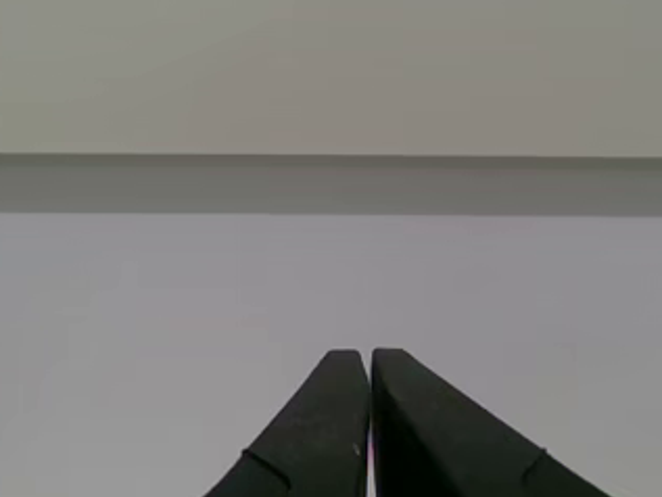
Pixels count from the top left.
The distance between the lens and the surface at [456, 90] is 0.478 meters.
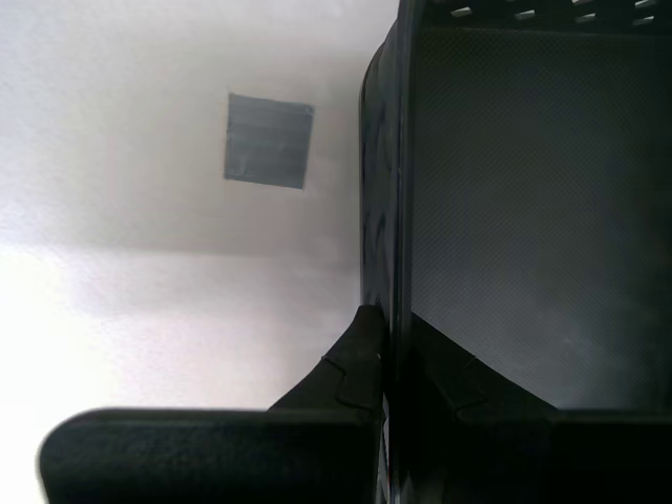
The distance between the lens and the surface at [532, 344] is 0.157 meters.
